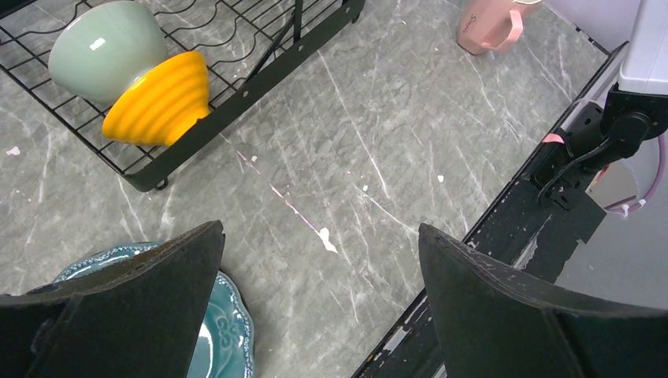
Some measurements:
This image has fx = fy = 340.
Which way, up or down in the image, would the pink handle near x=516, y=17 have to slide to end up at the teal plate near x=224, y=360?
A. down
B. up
A.
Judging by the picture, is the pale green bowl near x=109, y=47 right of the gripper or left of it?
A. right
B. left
B.
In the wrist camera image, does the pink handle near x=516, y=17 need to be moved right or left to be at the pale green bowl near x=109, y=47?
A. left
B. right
A.
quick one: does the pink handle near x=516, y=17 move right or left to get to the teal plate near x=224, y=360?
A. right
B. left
B.
